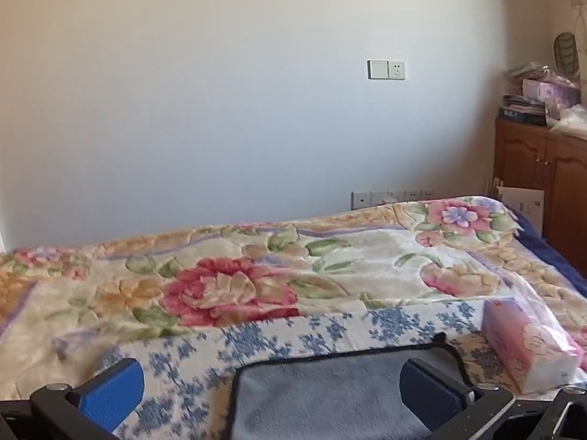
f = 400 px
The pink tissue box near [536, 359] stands 6.5 cm high.
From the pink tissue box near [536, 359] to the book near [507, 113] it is 159.5 cm.
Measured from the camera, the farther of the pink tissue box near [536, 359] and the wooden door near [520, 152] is the wooden door.
